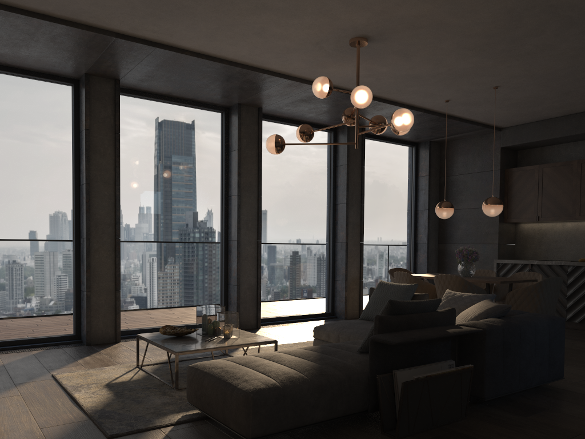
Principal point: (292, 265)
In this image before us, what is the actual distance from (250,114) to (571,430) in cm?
528

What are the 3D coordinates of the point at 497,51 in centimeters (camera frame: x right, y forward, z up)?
(201, 494, 209)

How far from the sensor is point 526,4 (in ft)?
13.0

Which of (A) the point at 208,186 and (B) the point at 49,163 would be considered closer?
(B) the point at 49,163

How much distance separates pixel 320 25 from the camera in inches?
173

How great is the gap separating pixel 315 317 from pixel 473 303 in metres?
3.65

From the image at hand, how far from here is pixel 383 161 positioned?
8.63 meters

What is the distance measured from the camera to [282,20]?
4.30m

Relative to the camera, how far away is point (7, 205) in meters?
5.41

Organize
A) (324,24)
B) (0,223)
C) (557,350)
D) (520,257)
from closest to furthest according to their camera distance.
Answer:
(557,350)
(324,24)
(0,223)
(520,257)

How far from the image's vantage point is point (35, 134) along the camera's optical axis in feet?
18.2

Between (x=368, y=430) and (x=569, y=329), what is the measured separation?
5282 mm

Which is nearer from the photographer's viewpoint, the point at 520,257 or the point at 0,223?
the point at 0,223

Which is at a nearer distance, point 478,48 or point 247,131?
point 478,48

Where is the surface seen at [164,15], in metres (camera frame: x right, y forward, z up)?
(-1.08, 4.24, 2.10)

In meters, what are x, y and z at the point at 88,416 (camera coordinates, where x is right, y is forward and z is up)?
(-1.33, 3.30, -0.99)

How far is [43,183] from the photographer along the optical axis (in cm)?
560

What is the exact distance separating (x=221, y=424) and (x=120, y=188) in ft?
13.0

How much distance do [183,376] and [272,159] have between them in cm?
400

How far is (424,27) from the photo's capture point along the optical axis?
4418mm

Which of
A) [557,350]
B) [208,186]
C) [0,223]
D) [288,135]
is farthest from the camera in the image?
[288,135]

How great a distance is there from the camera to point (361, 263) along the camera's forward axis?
8.01 metres

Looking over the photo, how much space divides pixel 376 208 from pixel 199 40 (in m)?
4.60
